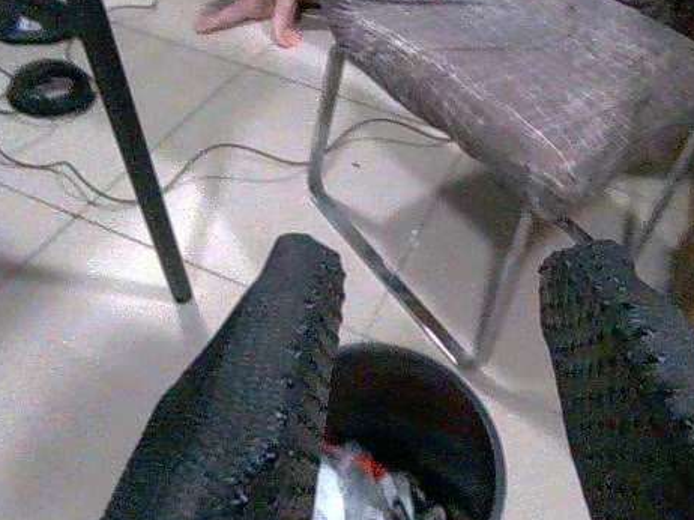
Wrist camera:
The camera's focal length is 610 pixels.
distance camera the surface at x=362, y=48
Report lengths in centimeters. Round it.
approx. 70cm

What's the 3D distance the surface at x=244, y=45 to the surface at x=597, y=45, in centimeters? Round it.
approx. 88cm

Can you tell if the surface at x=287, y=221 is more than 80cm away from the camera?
yes

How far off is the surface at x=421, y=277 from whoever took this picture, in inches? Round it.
approx. 38in

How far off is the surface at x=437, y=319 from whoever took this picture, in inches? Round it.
approx. 36in

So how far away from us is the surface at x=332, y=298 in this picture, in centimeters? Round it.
approx. 10cm

